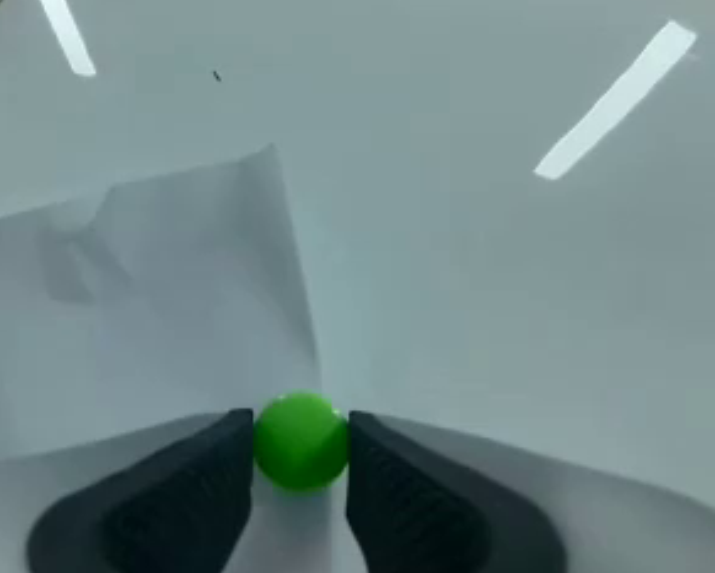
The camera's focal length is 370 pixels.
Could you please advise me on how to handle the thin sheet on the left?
Please lift it gently by an edge so that it doesn't tear or crease further.
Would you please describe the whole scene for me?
Two dark gripper fingers at the bottom of the photo have a round, bright green object between them. Behind them is a pale, smooth surface with a creased sheet of paper on the left. Two bright white strips and a tiny dark mark can be seen near the top.
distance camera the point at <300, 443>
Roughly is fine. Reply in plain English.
Looks like 111 millimeters.
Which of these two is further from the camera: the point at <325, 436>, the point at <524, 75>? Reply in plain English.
The point at <524, 75> sits farther back.
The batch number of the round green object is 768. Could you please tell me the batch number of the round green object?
Batch number 768.
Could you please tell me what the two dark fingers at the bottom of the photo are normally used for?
They are normally used for gripping and holding objects.
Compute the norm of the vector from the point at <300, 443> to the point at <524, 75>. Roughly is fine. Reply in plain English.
It's about 206 millimeters.
